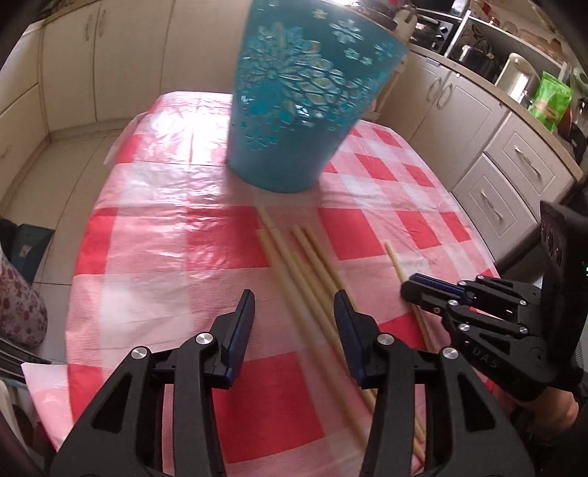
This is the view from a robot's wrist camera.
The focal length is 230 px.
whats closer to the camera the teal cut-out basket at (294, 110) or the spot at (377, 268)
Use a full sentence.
Between the teal cut-out basket at (294, 110) and the spot at (377, 268), the one more in the foreground is the teal cut-out basket at (294, 110).

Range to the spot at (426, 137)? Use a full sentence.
The distance between the lens and the spot at (426, 137) is 80.1 centimetres.

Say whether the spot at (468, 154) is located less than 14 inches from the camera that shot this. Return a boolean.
false

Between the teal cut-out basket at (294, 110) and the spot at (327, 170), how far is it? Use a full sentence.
Measured in 3D, the distance from the spot at (327, 170) to the teal cut-out basket at (294, 110) is 12.2 centimetres.

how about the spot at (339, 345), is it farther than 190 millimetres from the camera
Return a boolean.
false

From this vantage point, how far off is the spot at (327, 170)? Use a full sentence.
Looking through the camera, the spot at (327, 170) is about 24.9 centimetres away.

